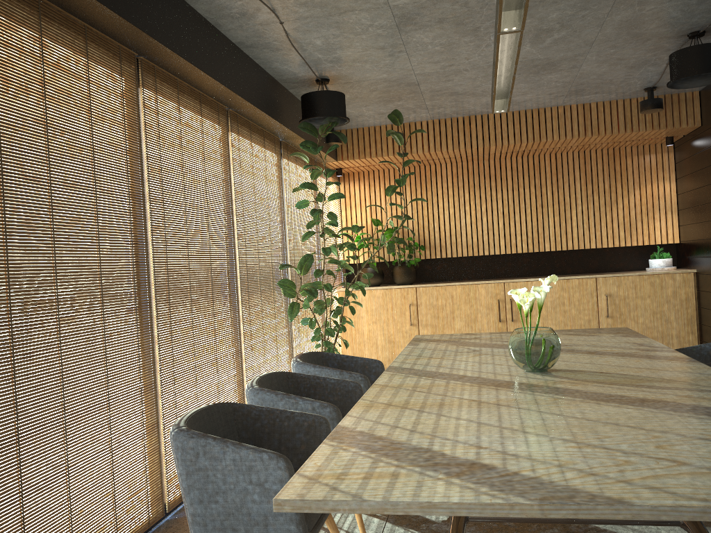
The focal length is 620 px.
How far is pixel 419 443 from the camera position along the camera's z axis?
2.26 meters

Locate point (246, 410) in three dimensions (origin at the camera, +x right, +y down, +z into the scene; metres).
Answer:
(-0.57, 0.75, 3.21)

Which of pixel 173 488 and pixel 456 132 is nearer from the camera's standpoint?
pixel 173 488

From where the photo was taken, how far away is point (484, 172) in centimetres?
945

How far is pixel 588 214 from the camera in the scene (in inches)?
360

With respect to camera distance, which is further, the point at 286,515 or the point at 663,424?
the point at 286,515

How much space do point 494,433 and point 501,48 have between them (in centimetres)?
252

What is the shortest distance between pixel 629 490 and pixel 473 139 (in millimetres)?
6908

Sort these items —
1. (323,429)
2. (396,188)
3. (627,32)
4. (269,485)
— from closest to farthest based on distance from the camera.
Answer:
(269,485), (323,429), (627,32), (396,188)

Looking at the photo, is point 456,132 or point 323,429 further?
point 456,132

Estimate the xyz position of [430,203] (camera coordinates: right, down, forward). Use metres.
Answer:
(1.14, -0.96, 9.42)

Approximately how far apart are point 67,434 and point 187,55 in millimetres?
2564

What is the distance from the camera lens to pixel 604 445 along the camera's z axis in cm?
211

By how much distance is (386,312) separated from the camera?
29.4 ft

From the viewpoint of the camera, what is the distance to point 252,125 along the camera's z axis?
19.9 feet

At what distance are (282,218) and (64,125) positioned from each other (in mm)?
3609

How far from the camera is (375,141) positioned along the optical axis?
8457mm

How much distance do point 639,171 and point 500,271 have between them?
2409mm

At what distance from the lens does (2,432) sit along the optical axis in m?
2.74

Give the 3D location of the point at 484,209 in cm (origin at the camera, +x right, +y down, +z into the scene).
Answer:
(194, -86, 925)

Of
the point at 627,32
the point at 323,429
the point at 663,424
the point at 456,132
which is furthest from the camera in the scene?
the point at 456,132

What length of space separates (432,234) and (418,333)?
1.58 metres

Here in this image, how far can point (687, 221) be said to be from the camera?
8361mm
